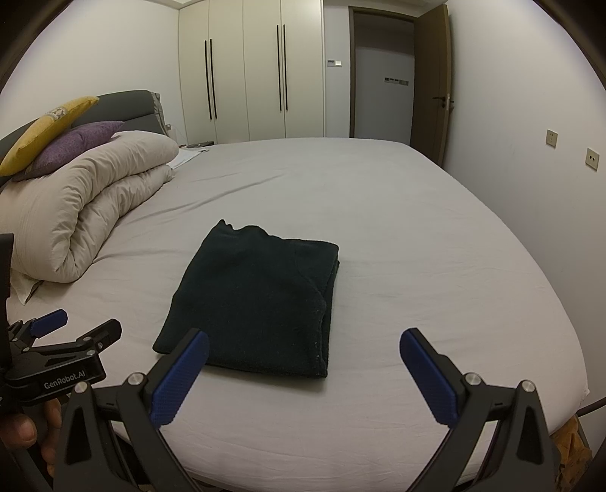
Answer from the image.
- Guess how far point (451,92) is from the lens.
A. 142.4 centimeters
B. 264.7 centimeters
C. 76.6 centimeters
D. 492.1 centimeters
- A. 142.4 centimeters
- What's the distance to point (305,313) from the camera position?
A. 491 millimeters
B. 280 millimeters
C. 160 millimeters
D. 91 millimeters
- B. 280 millimeters
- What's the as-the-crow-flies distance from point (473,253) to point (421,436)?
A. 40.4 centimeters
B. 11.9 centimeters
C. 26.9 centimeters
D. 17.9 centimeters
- A. 40.4 centimeters
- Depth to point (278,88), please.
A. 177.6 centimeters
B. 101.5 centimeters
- A. 177.6 centimeters
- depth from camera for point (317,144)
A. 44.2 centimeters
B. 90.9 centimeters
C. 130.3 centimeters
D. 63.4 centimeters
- C. 130.3 centimeters
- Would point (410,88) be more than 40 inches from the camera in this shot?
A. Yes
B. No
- A. Yes
